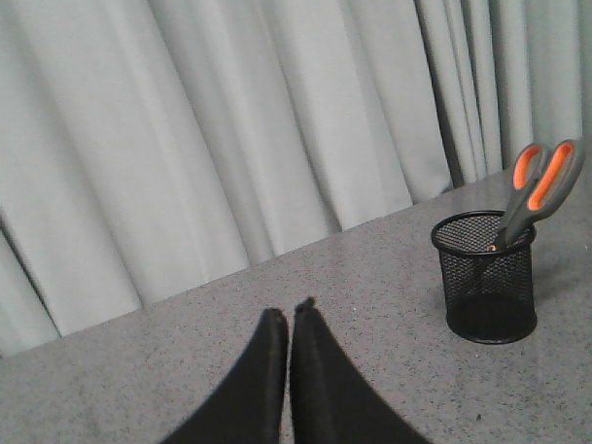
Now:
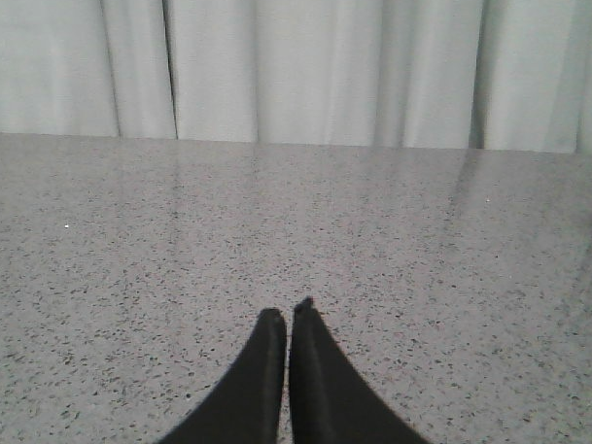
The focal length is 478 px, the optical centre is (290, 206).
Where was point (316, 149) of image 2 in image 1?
[198, 292]
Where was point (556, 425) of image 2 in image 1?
out of view
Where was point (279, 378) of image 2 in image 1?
on the gripper
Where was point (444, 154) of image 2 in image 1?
[311, 252]
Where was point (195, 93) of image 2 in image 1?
[63, 291]
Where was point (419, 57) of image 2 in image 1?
[259, 182]
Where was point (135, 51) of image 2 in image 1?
out of view
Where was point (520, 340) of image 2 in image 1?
out of view
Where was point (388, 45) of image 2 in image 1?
[228, 178]
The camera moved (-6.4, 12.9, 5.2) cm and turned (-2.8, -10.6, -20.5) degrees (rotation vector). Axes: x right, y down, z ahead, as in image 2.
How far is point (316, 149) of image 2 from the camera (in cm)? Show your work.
Match in image 1: (198, 292)
Lens distortion: small
With the camera's turn undone = (198, 292) rotated by (2.8, 10.6, 20.5) degrees = (267, 246)
Shift in y = 246 − 149 = 97 px
Pixels from centre = 246 − 206 = 40 px
Depth = (focal length × move down − pixels from centre × move ahead) / shift = (478 × 12.9 − 40 × 5.2) / 97 = (6166.2 − 208) / 97 = 5958.2 / 97 = 61.4 cm
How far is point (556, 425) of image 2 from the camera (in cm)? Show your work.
Match in image 1: out of view, so can't triangulate
Estimated depth ≈ 21.5 cm
